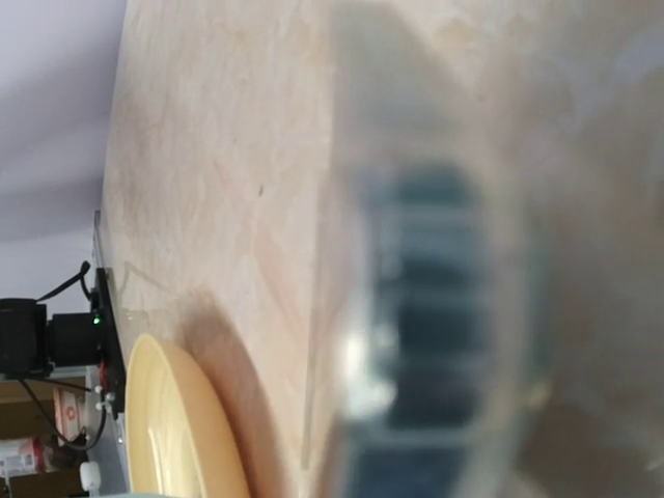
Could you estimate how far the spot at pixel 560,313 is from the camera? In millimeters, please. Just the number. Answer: 93
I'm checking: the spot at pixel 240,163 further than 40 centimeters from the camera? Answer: nope
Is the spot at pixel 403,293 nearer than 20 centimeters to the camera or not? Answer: yep
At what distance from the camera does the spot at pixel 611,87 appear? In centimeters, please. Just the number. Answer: 8.3
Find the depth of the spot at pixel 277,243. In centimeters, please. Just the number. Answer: 19.8
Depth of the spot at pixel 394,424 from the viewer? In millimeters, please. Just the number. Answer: 133
